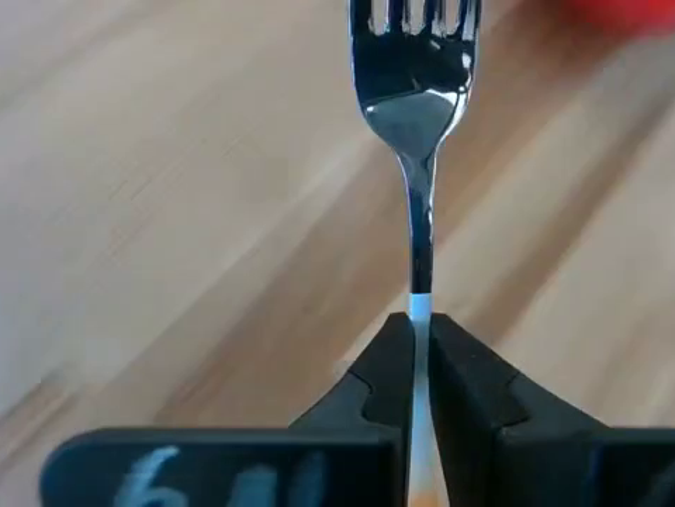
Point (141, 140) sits 12.5 cm from the camera.
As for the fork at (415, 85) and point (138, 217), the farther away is point (138, 217).
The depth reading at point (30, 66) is 11.8 cm.
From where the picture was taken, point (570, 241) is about 17.2 cm away.
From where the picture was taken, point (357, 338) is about 14.3 cm away.
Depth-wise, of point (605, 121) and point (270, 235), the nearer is point (270, 235).
